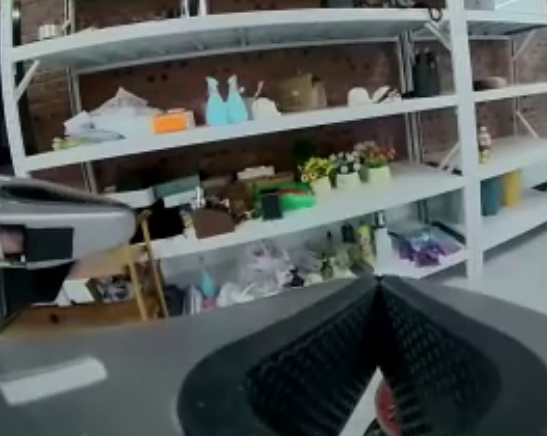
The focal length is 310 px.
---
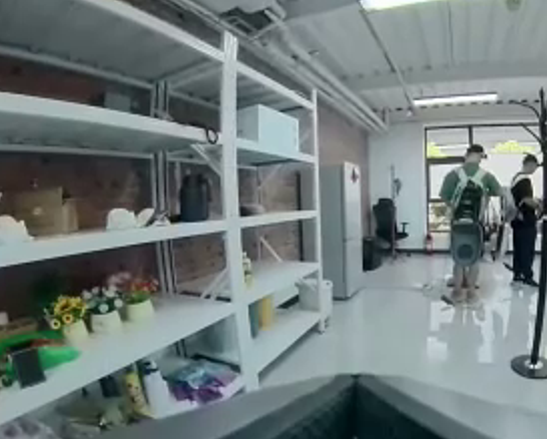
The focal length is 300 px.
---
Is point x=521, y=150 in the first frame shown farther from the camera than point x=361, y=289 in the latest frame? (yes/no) no
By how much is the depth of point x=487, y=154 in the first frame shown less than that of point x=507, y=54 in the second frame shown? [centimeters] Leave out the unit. 132
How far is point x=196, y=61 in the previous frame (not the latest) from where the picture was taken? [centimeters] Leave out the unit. 165
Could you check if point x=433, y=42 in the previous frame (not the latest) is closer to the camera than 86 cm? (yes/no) no
